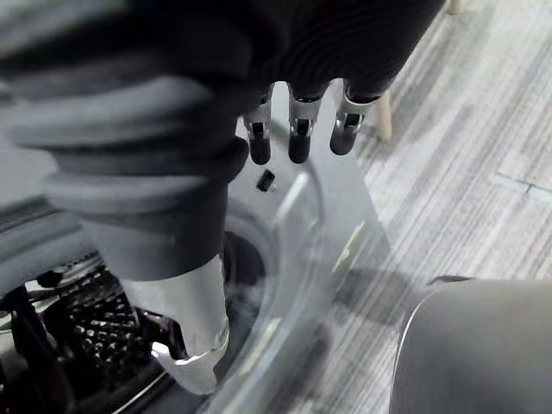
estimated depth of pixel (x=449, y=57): 23.5 in
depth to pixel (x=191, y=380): 4.1 in
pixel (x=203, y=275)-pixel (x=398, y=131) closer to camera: Pixel (x=203, y=275)
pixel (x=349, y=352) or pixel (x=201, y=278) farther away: Pixel (x=349, y=352)
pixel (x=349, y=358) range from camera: 20.5 in
